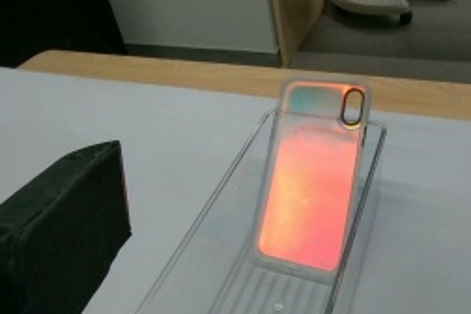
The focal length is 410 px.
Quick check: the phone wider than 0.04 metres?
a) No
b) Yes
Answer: b
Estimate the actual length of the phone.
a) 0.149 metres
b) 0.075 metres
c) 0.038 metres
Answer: a
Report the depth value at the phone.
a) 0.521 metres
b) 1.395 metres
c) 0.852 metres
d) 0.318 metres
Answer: d
